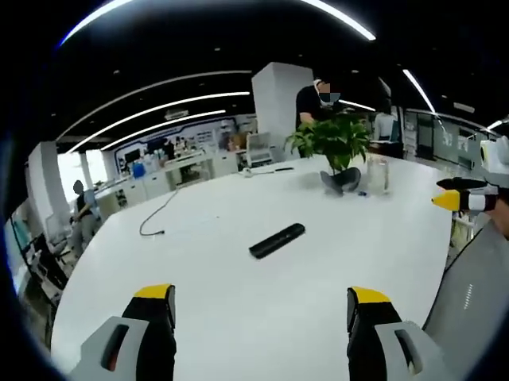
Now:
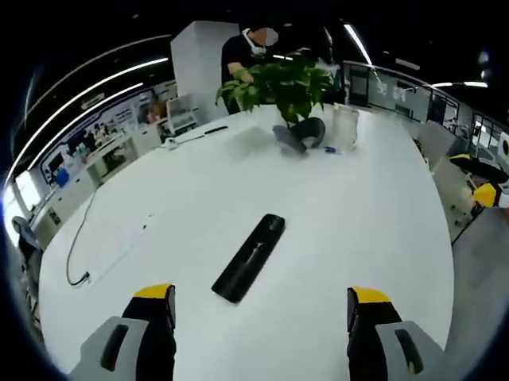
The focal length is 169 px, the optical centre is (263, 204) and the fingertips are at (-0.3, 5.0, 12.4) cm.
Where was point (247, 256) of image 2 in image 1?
[277, 238]
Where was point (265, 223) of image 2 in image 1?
[294, 227]
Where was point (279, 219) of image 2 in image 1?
[302, 227]
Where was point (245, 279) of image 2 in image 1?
[271, 249]
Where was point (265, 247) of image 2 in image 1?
[289, 238]
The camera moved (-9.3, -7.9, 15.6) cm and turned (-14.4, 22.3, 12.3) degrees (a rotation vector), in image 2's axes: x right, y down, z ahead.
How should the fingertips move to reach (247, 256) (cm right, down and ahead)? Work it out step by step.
In image 1: (277, 238)
Lens distortion: small
Corrected for the turn = (277, 238) rotated by (14.4, -22.3, -12.3) degrees = (213, 199)
Disparity in y = 199 - 256 = -57 px
Pixels from centre = 199 - 204 = -5 px
Depth = (focal length × move down - pixels from centre × move ahead) / disparity = (169 × (-7.9) - (-5) × 15.6) / (-57) = (-1335.1 - (-78)) / (-57) = -1257.1 / (-57) = 22.1 cm
Right of the camera ≈ -2.1 cm
Down from the camera ≈ 7.2 cm
Offset = (right, down, depth) - fingertips = (-2.1, 7.2, 22.1) - (-0.3, 5.0, 12.4) = (-1.8, 2.2, 9.7) cm
Would closing now pinch that exact spot? no
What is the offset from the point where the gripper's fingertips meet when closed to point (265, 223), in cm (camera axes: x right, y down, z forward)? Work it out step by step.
In image 1: (294, 227)
Lens distortion: small
Corrected for the turn = (294, 227) rotated by (14.4, -22.3, -12.3) degrees = (227, 184)
Disparity in y = 184 - 223 = -39 px
Pixels from centre = 184 - 204 = -20 px
Depth = (focal length × move down - pixels from centre × move ahead) / disparity = (169 × (-7.9) - (-20) × 15.6) / (-39) = (-1335.1 - (-312)) / (-39) = -1023.1 / (-39) = 26.2 cm
Right of the camera = (x - centre x) × depth / focal length = (265 - 263) × 26.2 / 169 = 0.3 cm
Down from the camera = (y - centre y) × depth / focal length = (223 - 204) × 26.2 / 169 = 2.9 cm
Offset = (right, down, depth) - fingertips = (0.3, 2.9, 26.2) - (-0.3, 5.0, 12.4) = (0.6, -2.1, 13.8) cm
Would closing now pinch that exact spot? no
